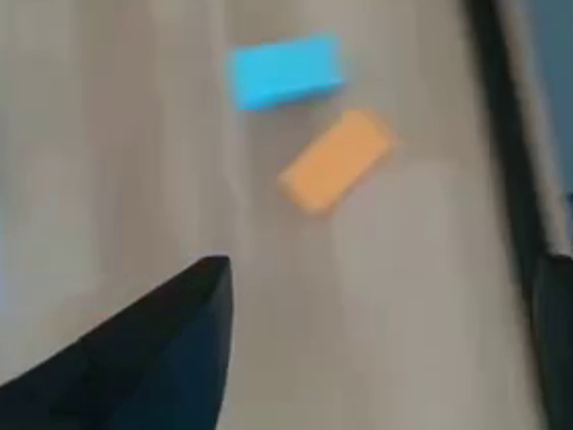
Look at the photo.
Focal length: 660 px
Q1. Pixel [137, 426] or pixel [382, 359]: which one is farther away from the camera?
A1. My answer is pixel [382, 359].

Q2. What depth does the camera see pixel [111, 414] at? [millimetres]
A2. The depth is 60 millimetres.

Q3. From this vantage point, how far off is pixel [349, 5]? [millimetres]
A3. Around 409 millimetres.

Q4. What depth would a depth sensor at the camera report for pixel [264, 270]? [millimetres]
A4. It's roughly 393 millimetres from the lens.

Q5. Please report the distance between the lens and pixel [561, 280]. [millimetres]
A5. 93 millimetres from the camera.

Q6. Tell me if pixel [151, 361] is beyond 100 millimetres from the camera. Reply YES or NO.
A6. NO.

